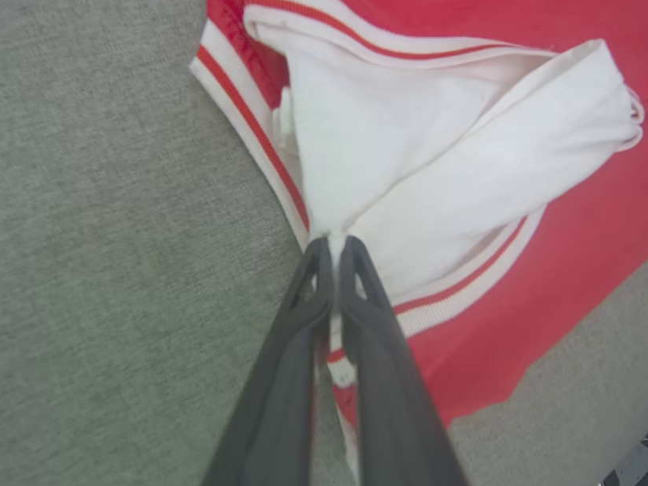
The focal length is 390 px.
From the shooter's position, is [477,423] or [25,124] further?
[477,423]

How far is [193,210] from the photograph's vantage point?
0.13 m

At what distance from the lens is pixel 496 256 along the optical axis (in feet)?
0.47

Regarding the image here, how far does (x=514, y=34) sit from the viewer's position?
156 mm

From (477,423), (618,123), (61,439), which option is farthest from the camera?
(477,423)

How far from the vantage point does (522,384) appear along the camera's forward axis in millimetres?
166

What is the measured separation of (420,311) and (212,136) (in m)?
0.09

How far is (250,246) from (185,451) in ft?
0.21

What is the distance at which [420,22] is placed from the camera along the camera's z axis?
0.469ft

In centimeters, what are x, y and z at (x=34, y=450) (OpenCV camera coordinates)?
(-7.9, 5.7, 11.1)

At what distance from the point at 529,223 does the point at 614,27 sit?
0.13m

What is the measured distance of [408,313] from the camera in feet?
0.44

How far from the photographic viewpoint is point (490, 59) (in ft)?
0.48

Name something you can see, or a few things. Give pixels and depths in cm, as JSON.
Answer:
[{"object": "garment", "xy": [559, 186], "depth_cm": 13.4}]

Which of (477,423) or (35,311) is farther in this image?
(477,423)

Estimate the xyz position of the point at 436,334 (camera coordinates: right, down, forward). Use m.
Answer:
(0.041, 0.033, 0.142)

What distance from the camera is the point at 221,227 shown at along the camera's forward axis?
0.13 meters

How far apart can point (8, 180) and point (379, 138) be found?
109mm
